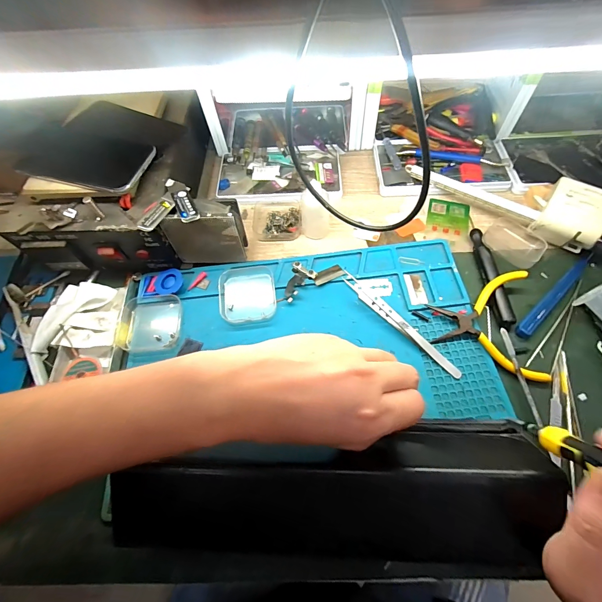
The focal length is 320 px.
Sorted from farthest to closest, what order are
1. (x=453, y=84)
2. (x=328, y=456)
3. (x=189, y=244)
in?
(x=453, y=84)
(x=189, y=244)
(x=328, y=456)

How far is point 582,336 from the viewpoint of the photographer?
33.4 centimetres

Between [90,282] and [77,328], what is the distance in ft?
0.20

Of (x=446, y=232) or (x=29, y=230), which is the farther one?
(x=446, y=232)

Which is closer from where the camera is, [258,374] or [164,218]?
[258,374]

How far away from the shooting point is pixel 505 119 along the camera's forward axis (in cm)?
43.3

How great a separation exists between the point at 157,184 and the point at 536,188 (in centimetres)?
47.8

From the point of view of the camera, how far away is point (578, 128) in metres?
0.46

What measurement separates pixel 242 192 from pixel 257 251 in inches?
4.22

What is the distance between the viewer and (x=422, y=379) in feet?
1.07

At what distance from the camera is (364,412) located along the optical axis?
0.19m

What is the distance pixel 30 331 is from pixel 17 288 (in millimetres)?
62

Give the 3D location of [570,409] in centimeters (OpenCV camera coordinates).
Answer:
(25.1, 10.1, 30.1)

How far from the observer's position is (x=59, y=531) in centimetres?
29.3

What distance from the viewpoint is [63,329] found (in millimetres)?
346

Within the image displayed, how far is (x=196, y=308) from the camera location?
37.4 centimetres

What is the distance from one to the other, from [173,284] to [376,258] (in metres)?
0.24

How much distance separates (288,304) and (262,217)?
0.14 meters

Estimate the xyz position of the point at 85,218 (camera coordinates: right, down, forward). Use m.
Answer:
(-0.224, -0.086, 0.329)

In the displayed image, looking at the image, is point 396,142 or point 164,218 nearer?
point 164,218

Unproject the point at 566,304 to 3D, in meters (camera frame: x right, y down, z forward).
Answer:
(0.291, 0.003, 0.346)

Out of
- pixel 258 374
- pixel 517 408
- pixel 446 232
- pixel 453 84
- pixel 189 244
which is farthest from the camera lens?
pixel 453 84

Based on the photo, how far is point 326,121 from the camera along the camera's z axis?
19.53 inches
